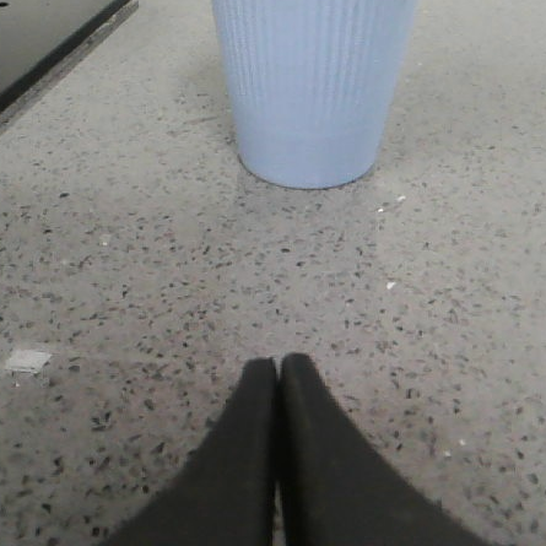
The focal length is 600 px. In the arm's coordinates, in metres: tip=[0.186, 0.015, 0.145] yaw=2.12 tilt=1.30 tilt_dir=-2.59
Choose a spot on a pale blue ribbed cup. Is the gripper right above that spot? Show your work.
Pale blue ribbed cup: pixel (314, 68)
Going straight down, the gripper lands at: (287, 489)
Offset right in the image ≈ 0.013 m
Offset up in the image ≈ 0.111 m
Image right, in the arm's axes = (cos(yaw), sin(yaw)) = (cos(2.12), sin(2.12)) = (-0.522, 0.853)
Image up, in the arm's axes = (-sin(yaw), cos(yaw)) = (-0.853, -0.522)
Move = offset right × image right + offset up × image up = 0.013 × (-0.522, 0.853) + 0.111 × (-0.853, -0.522) = (-0.101, -0.047) m
Goal = tip + move = (0.186, 0.015) + (-0.101, -0.047) = (0.085, -0.032) m
Length of the move = √((-0.101)² + (-0.047)²) = 0.111 m
Lined up (within 0.02 m)? 0.111 ≥ 0.02, so no
